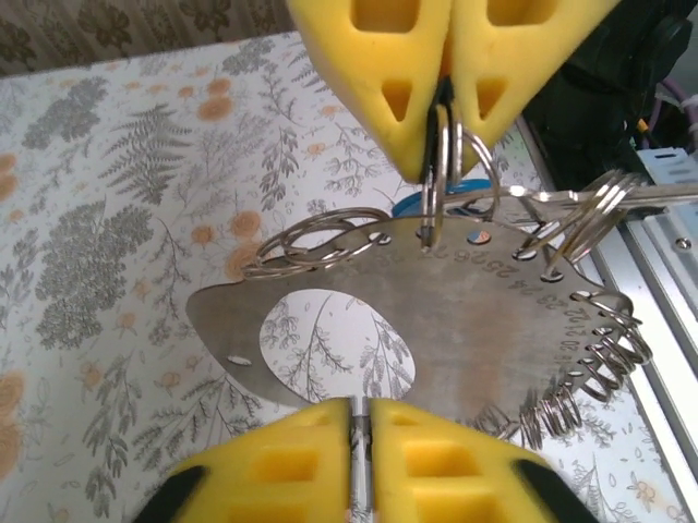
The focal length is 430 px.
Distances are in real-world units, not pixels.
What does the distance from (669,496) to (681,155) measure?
278mm

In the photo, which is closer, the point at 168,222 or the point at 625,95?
the point at 625,95

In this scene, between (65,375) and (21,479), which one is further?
(65,375)

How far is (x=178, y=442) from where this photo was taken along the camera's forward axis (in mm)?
280

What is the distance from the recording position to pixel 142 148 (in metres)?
0.447

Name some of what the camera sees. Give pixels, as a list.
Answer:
- blue-headed keys (453, 198)
- keyring (594, 221)

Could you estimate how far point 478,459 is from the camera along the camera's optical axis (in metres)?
0.065

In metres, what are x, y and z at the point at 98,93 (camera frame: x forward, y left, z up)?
(0.515, 0.311, 0.207)

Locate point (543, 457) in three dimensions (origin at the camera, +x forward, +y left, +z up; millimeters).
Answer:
(250, -114, -116)

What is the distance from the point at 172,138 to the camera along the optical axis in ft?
1.478

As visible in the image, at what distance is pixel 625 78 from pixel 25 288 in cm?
50.1

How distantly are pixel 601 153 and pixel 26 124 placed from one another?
61.5 centimetres

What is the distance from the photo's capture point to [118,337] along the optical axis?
1.077 feet

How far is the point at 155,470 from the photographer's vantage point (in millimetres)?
272

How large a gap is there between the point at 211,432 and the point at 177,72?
437 millimetres

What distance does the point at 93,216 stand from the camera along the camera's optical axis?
0.403 metres

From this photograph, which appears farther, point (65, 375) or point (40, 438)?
point (65, 375)

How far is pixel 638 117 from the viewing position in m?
0.336
